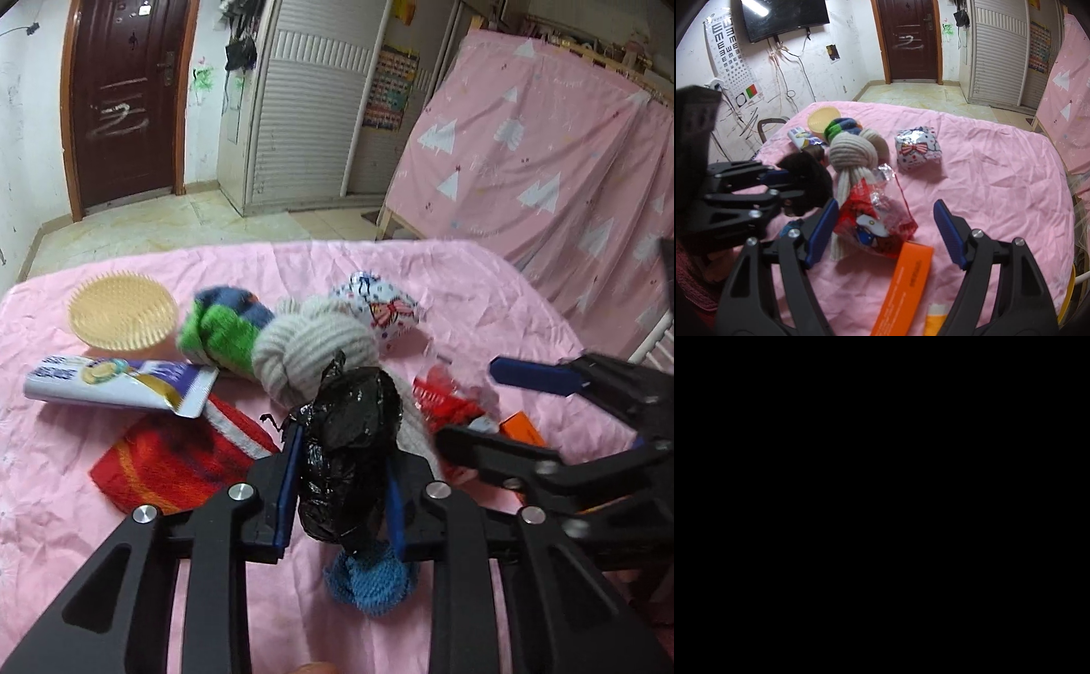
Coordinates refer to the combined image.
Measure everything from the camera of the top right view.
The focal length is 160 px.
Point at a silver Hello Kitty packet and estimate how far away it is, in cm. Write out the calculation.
Position in the image: (918, 147)
Edge pixels: (896, 153), (938, 142)
Apparent size = √((938 − 896)² + (153 − 142)²) = 43 px
True size ≈ 5.0 cm
Distance from the camera = focal length × true size ÷ apparent size = 160 × 5.0 ÷ 43 = 18.6 cm
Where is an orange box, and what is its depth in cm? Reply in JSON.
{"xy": [903, 284], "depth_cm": 8.8}
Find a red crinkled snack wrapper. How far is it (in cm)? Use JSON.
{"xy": [878, 219], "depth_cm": 11.1}
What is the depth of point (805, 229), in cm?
7.7
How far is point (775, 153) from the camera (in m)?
0.254
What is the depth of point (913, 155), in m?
0.173
